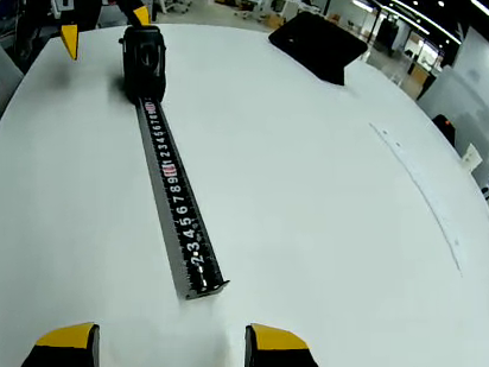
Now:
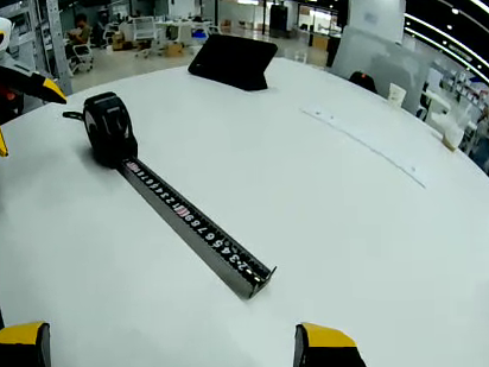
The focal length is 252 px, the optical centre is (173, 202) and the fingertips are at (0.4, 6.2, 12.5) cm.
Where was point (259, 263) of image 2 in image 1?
[215, 266]
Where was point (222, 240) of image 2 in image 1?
[192, 220]
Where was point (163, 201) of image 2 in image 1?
[156, 152]
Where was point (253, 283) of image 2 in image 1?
[196, 287]
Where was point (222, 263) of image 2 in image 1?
[176, 246]
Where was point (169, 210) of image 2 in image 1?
[156, 165]
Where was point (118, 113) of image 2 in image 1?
[150, 48]
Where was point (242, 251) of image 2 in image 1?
[206, 242]
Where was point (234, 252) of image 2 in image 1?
[197, 239]
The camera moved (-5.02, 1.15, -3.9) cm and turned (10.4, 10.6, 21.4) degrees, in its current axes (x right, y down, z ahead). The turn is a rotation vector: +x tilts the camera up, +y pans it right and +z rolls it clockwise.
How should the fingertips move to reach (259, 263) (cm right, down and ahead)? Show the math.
In image 1: (215, 266)
Lens distortion: small
Corrected for the turn = (215, 266) rotated by (-10.4, -10.6, -21.4) degrees = (200, 302)
Parallax in x = 200 - 259 = -59 px
Pixels from centre = 200 - 173 = 27 px
Depth = (focal length · move right - pixels from centre · move ahead) / parallax = (252 · (-5.02) - 27 · (-3.9)) / (-59) = (-1265.04 - (-105.3)) / (-59) = -1159.74 / (-59) = 19.7 cm
Right of the camera ≈ 7.2 cm
Down from the camera ≈ 5.1 cm
Offset = (right, down, depth) - fingertips = (7.2, 5.1, 19.7) - (0.4, 6.2, 12.5) = (6.8, -1.1, 7.2) cm
Between the fingers? no
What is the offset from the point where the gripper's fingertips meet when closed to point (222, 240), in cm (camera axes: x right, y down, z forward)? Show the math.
In image 1: (192, 220)
Lens distortion: small
Corrected for the turn = (192, 220) rotated by (-10.4, -10.6, -21.4) degrees = (160, 266)
Parallax in x = 160 - 222 = -62 px
Pixels from centre = 160 - 173 = -13 px
Depth = (focal length · move right - pixels from centre · move ahead) / parallax = (252 · (-5.02) - (-13) · (-3.9)) / (-62) = (-1265.04 - 50.7) / (-62) = -1315.74 / (-62) = 21.2 cm
Right of the camera ≈ 4.3 cm
Down from the camera ≈ 3.3 cm
Offset = (right, down, depth) - fingertips = (4.3, 3.3, 21.2) - (0.4, 6.2, 12.5) = (3.9, -2.9, 8.7) cm
Between the fingers? no
